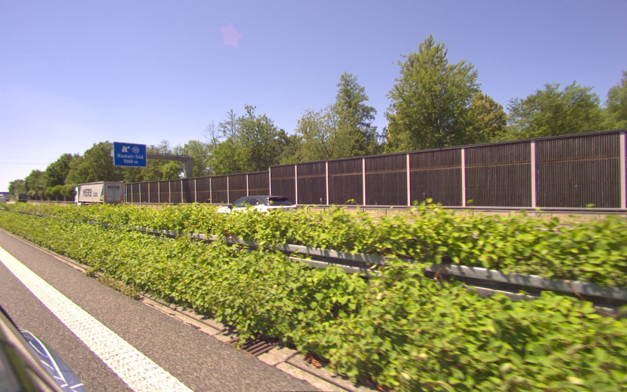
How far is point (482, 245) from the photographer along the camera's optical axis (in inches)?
136

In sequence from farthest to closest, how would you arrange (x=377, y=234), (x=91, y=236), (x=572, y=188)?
(x=572, y=188)
(x=91, y=236)
(x=377, y=234)

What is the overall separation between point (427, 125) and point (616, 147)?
36.2 ft

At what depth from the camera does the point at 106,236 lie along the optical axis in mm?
9784

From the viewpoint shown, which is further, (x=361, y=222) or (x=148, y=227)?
(x=148, y=227)

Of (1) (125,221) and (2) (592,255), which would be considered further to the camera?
(1) (125,221)

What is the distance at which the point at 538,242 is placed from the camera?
3.22 m

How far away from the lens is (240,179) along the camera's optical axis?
3923cm

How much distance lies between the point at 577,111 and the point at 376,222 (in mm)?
36724

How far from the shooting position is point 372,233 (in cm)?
405

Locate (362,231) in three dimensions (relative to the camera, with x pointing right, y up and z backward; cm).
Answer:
(69, -45, -415)

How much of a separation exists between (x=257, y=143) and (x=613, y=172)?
1248 inches

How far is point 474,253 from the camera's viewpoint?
10.8 feet

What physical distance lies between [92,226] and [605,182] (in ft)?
79.6

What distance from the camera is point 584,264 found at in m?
2.74

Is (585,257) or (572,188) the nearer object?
(585,257)

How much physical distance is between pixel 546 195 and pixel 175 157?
145 feet

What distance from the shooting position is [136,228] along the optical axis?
863cm

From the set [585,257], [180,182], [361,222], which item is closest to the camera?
[585,257]

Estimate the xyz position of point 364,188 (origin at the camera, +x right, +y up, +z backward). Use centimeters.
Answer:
(473, 49, -2767)

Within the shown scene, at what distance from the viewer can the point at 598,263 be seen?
276 cm

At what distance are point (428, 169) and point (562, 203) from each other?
8165 mm

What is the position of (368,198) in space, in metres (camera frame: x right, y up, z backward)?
(5.04, -0.32, -27.46)
